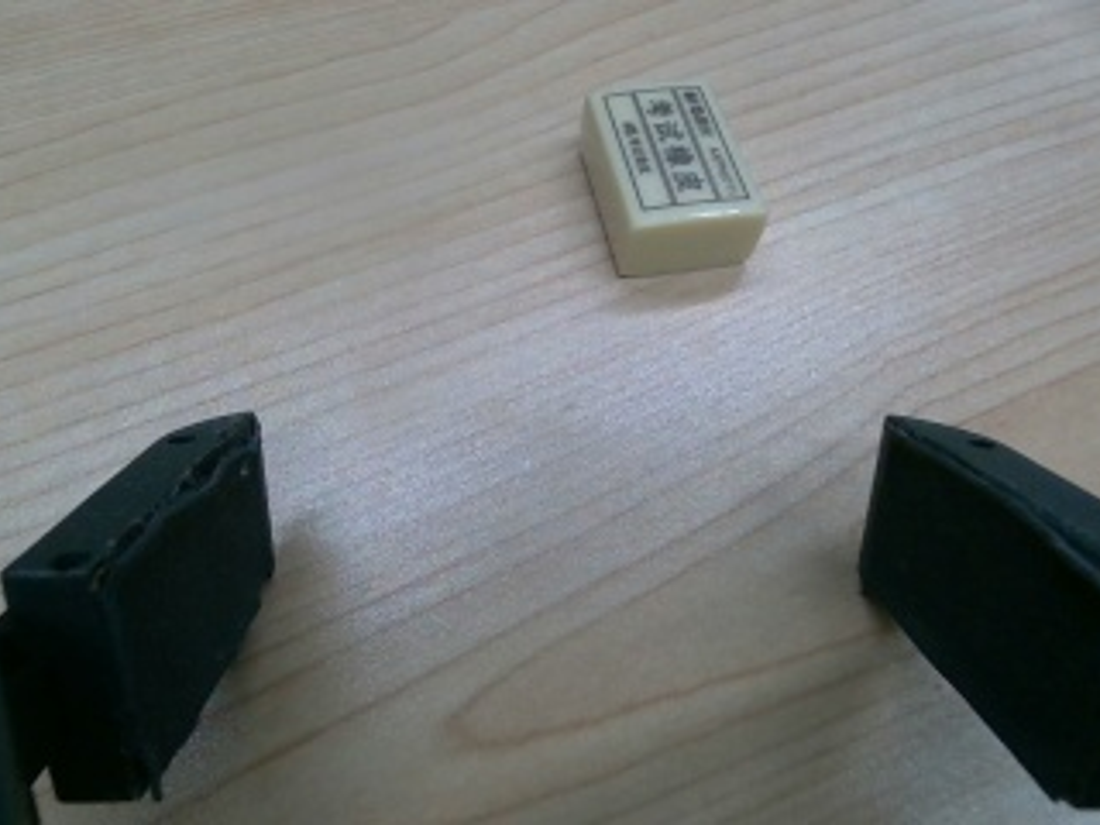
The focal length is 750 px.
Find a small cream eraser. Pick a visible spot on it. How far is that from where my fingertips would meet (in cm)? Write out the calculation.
Where the fingertips would meet: at (555, 462), depth: about 11.4 cm
Small cream eraser: at (675, 194), depth: about 11.8 cm
Forward = object depth - fingertip depth = 11.8 - 11.4 = 0.4 cm
Right of the fingertips: about 1.9 cm
Down from the fingertips: about -4.2 cm
Total distance = sqrt(forward^2 + right^2 + down^2) = sqrt(0.4^2 + 1.9^2 + (-4.2)^2) = 4.6 cm
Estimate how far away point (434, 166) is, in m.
0.138
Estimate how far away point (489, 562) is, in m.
0.103
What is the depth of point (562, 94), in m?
0.147
